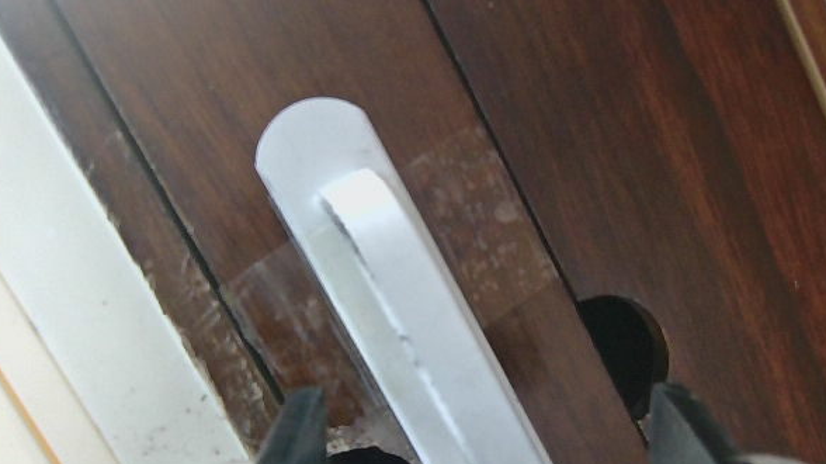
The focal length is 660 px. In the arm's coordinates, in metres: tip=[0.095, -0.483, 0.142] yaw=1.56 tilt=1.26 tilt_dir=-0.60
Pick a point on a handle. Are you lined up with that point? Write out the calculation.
Handle: at (399, 321)
Where the gripper would land, going straight down: (487, 393)
Offset right in the image ≈ -0.016 m
Offset up in the image ≈ 0.033 m
Image right, in the arm's axes = (cos(yaw), sin(yaw)) = (cos(1.56), sin(1.56)) = (0.011, 1.000)
Image up, in the arm's axes = (-sin(yaw), cos(yaw)) = (-1.000, 0.011)
Move = offset right · image right + offset up · image up = -0.016 · (0.011, 1.000) + 0.033 · (-1.000, 0.011) = (-0.033, -0.016) m
Target = tip + move = (0.095, -0.483) + (-0.033, -0.016) = (0.062, -0.499) m
Length of the move = √((-0.033)² + (-0.016)²) = 0.037 m
Lined up (within 0.02 m)? 0.037 ≥ 0.02, so no
